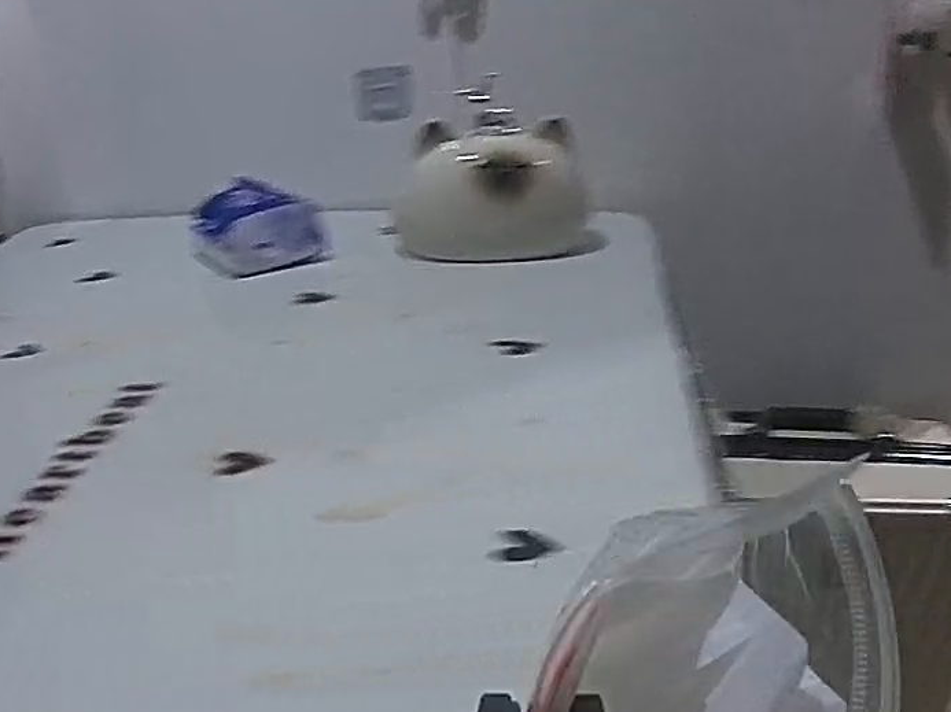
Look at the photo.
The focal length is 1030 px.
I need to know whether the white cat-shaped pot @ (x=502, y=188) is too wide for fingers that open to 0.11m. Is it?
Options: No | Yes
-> Yes
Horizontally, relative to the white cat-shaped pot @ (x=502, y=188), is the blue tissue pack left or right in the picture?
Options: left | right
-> left
